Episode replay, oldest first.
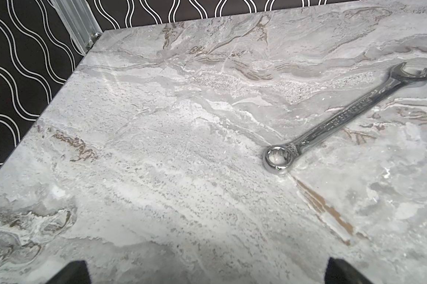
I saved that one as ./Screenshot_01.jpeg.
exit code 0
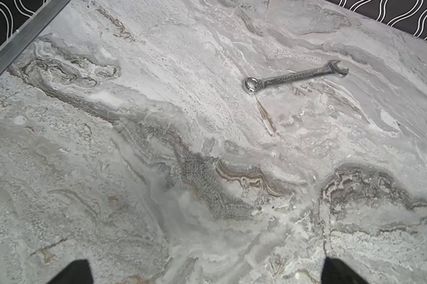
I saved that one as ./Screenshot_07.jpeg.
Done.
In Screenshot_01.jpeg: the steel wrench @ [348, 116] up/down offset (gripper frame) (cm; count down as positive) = -0.6
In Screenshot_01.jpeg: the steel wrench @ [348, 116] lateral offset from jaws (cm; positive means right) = 12.1
